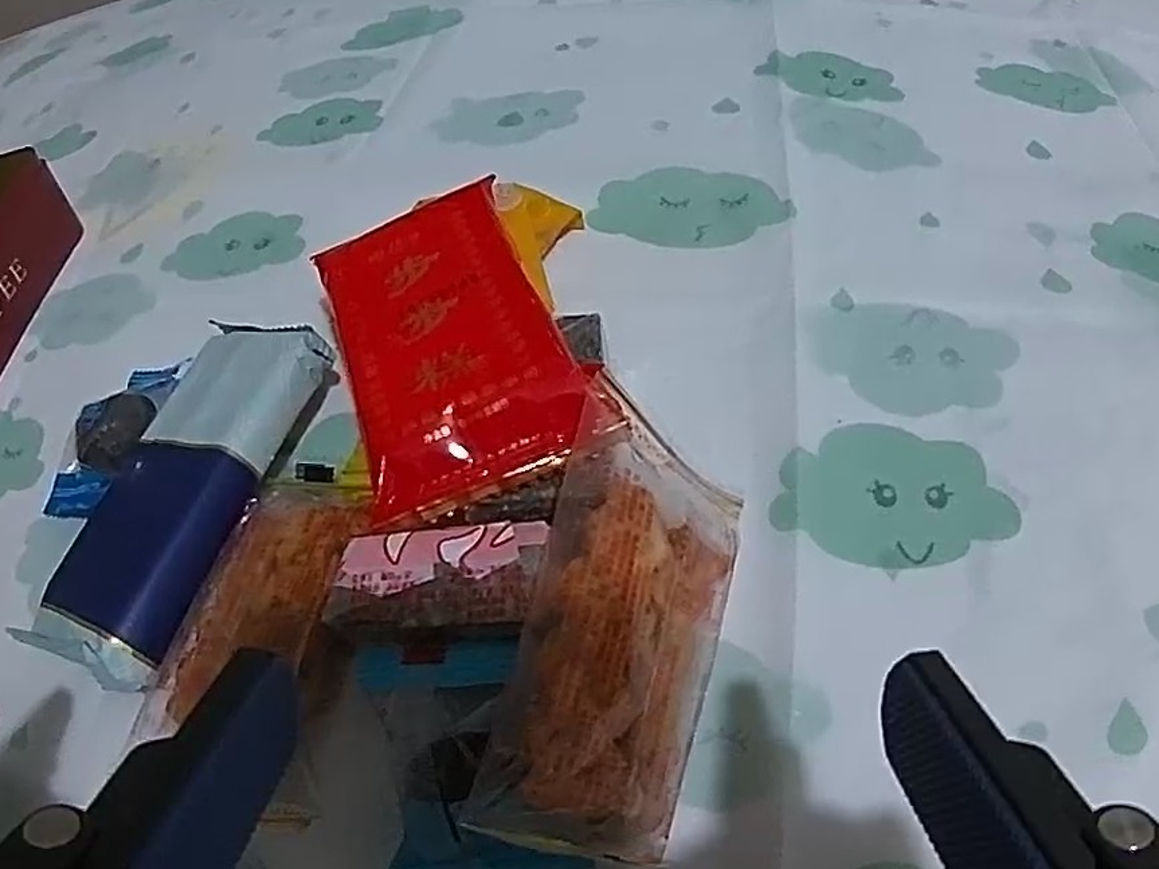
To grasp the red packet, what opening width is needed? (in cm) 5.3
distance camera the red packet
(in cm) 19.3
